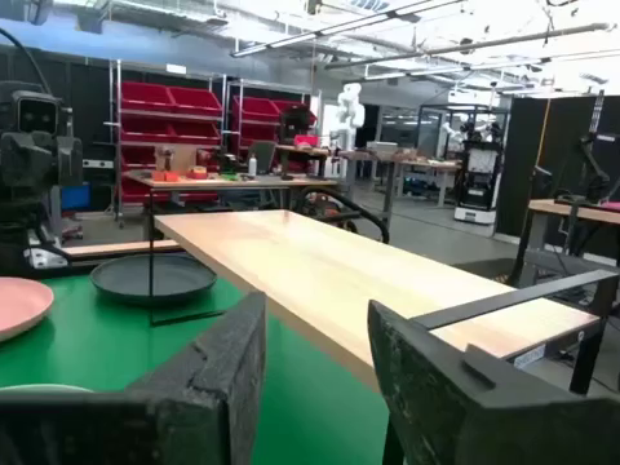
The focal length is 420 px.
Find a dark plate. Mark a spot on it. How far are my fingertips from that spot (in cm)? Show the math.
Where the fingertips would meet: pixel (311, 305), depth: about 10.9 cm
Dark plate: pixel (184, 277), depth: about 70.2 cm
Ahead = object depth - fingertip depth = 70.2 - 10.9 = 59.3 cm
Right of the fingertips: about -15.6 cm
Down from the fingertips: about 5.3 cm
Total distance = sqrt(ahead^2 + right^2 + down^2) = sqrt(59.3^2 + (-15.6)^2 + 5.3^2) = 61.5 cm
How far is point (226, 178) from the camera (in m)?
3.309
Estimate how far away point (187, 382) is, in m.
0.062
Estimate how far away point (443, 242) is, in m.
4.223
